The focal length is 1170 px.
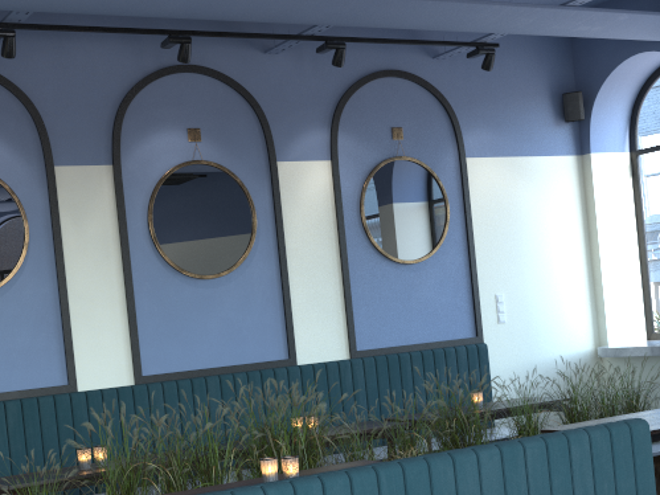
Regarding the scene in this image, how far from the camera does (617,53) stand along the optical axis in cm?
1007

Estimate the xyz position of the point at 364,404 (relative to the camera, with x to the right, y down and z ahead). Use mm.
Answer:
(264, 1202, 8939)

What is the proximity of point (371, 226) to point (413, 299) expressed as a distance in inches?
27.1

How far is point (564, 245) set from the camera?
33.6ft

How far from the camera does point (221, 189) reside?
857 centimetres

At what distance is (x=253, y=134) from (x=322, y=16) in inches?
56.3

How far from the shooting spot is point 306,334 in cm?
883

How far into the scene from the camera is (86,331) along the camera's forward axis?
7.93 metres

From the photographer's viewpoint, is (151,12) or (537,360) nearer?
(151,12)

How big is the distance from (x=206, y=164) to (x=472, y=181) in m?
2.43

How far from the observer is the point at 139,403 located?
799 centimetres

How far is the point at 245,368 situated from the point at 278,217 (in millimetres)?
1158

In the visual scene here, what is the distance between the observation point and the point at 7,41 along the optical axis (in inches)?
286

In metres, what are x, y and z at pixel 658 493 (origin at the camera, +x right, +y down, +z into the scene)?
(2.01, 1.50, 7.14)

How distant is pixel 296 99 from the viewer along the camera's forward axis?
354 inches

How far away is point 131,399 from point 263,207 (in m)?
1.77

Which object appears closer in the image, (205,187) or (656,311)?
(205,187)

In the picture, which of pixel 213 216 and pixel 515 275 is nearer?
pixel 213 216

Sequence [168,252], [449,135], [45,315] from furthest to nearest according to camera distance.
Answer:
[449,135], [168,252], [45,315]

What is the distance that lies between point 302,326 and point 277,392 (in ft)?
1.85

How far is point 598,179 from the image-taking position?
10.4 meters

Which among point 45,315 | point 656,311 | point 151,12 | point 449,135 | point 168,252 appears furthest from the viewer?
point 656,311

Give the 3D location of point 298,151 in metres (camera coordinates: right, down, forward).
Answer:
(-0.24, -0.72, 8.95)
